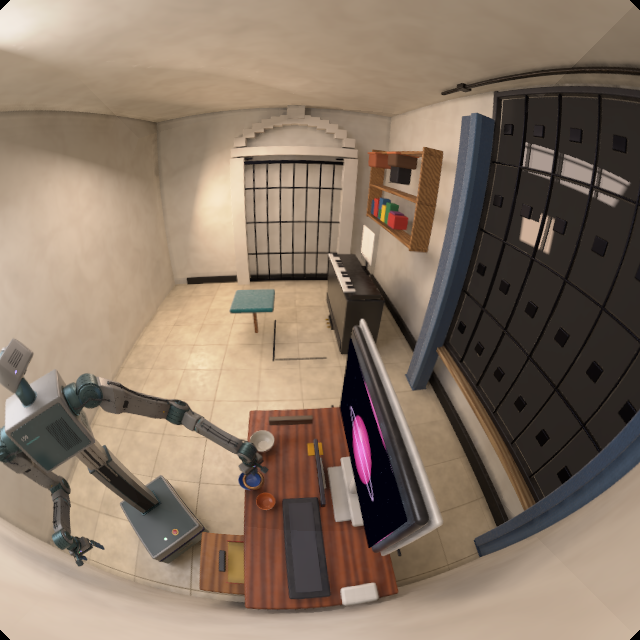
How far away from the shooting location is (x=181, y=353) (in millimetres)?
3014

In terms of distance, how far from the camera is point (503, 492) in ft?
4.898

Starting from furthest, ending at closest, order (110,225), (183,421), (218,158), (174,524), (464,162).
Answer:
(218,158) → (110,225) → (464,162) → (174,524) → (183,421)

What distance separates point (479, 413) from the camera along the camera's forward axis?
1713 mm

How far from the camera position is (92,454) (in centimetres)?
86.0

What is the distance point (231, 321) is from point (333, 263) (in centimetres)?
162.4

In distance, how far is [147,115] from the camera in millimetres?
2365

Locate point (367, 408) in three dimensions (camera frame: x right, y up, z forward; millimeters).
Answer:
(142, -265, 766)

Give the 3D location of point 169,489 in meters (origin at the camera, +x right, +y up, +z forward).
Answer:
(-1.061, -1.195, 1.422)

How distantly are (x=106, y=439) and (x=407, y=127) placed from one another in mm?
5173

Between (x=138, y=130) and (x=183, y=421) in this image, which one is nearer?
(x=183, y=421)

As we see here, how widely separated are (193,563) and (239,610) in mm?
871

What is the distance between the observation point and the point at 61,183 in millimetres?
1423

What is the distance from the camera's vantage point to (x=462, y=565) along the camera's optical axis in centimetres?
115.5

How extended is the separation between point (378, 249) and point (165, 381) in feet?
12.968

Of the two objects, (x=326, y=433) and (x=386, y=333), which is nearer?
(x=326, y=433)

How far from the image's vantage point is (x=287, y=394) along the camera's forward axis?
2620mm

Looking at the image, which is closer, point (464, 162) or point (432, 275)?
point (464, 162)

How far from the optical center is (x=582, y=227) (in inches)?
33.59

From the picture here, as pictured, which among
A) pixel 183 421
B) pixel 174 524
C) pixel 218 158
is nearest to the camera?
pixel 183 421

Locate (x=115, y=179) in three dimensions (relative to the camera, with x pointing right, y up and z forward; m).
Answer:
(-2.517, 1.729, 2.307)

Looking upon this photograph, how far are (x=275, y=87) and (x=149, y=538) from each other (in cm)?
414.1

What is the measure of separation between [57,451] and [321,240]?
4.457m
